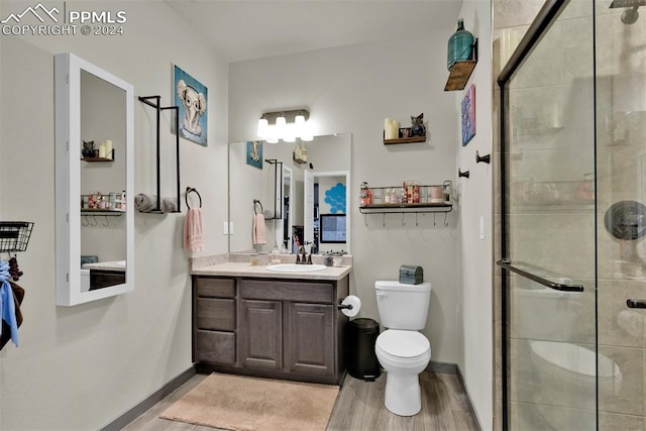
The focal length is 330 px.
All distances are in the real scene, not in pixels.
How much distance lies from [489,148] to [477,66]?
0.61m

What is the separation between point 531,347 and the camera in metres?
1.47

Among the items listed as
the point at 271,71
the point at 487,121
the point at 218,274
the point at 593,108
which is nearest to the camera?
the point at 593,108

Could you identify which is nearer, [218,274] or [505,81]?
[505,81]

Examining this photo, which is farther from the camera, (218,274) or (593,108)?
(218,274)

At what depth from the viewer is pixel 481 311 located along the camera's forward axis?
1.90 m

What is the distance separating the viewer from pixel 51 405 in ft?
5.24

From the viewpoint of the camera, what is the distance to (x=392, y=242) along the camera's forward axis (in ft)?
9.50

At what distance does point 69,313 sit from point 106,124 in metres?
1.05

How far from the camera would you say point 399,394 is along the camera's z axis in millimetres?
2146

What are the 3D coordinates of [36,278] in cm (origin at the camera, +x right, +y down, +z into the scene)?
(-135, 29, 154)

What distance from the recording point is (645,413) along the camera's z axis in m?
1.35

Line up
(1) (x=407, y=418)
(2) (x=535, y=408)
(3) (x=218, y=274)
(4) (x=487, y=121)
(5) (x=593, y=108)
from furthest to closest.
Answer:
(3) (x=218, y=274) → (1) (x=407, y=418) → (4) (x=487, y=121) → (2) (x=535, y=408) → (5) (x=593, y=108)

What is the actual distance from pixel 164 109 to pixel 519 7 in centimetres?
226

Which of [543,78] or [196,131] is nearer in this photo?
[543,78]

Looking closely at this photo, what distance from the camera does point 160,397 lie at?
2.33 meters

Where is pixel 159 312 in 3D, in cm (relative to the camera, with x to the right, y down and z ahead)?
(-117, 70, 235)

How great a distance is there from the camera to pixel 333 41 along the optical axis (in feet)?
9.65

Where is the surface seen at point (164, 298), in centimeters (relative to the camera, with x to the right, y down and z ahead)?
(-117, 61, 239)

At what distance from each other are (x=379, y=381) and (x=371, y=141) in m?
2.01

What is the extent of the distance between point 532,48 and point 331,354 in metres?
2.20

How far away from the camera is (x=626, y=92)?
133cm

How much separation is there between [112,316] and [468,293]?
2293mm
